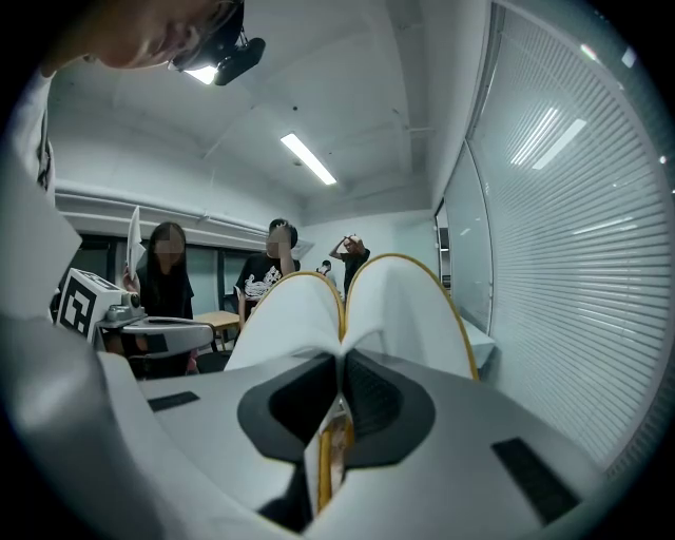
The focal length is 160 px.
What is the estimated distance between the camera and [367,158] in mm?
2537

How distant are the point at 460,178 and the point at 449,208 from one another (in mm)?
531

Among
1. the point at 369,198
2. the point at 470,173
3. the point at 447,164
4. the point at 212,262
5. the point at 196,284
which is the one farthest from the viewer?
the point at 369,198

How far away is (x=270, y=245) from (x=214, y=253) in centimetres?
214.6

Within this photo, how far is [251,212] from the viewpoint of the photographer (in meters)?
2.54

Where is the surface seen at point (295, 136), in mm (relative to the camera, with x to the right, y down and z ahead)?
(-516, -1497, 1398)

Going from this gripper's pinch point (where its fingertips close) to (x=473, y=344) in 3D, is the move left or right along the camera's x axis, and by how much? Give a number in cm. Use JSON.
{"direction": "right", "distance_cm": 82.6}

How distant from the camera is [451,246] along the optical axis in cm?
175.1

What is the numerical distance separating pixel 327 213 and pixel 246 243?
1.88 meters

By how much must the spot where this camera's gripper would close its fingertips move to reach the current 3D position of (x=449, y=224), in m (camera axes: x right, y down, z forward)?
(1.358, -0.671, 1.645)

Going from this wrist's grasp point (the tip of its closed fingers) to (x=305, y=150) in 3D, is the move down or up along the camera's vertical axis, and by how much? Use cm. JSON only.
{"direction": "up", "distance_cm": 154.4}

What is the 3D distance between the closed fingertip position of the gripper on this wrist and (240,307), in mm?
1134

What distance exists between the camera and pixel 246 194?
2.40 m

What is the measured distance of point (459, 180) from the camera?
4.073 ft

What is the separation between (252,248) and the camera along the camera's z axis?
107.21 inches

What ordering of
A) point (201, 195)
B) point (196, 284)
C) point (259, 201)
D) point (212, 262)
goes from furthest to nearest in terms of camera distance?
point (259, 201) → point (212, 262) → point (196, 284) → point (201, 195)

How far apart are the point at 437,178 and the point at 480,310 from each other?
196.8 centimetres

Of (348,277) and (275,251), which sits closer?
(275,251)

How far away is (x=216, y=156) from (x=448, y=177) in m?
3.30

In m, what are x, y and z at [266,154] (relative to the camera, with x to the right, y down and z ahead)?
(-1.279, -1.981, 2.155)

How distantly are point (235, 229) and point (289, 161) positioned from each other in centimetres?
152.0

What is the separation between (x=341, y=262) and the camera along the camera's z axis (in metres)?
3.36

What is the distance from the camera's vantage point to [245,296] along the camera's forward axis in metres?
0.99

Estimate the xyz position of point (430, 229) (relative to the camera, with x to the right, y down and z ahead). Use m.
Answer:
(1.623, -0.805, 2.676)

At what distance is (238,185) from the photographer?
2238 millimetres

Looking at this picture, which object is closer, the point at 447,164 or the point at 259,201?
the point at 447,164
